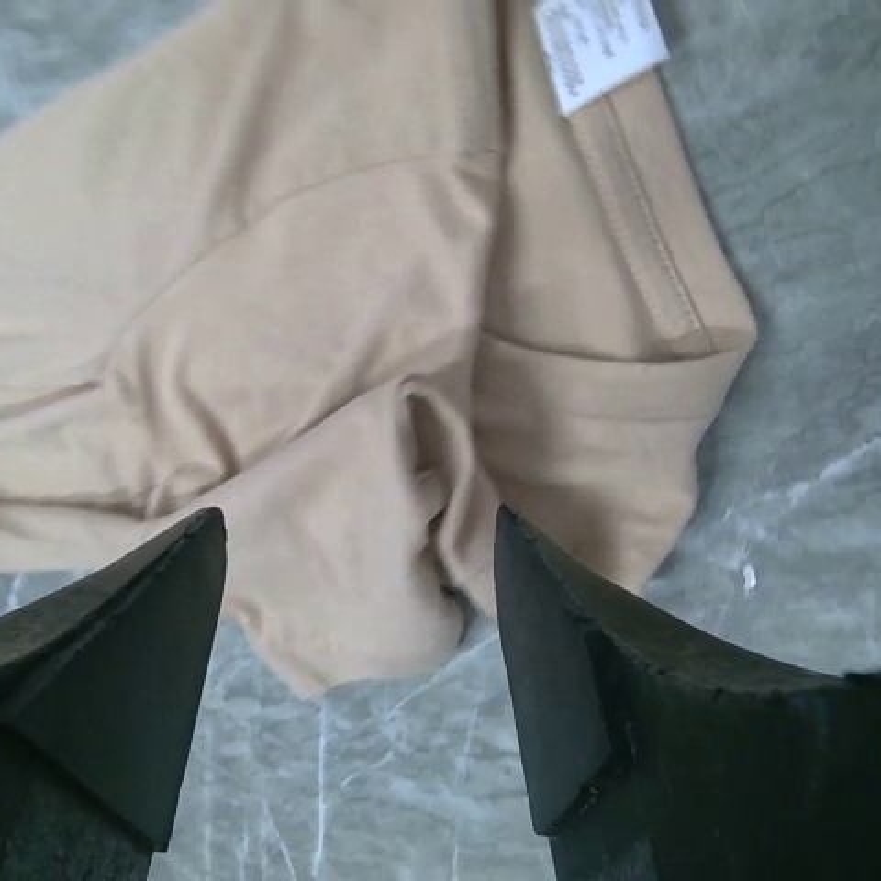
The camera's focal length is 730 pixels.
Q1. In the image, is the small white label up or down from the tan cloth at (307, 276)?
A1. Up

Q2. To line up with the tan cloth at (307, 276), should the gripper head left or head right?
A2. Left

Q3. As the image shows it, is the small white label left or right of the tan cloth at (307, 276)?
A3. Right

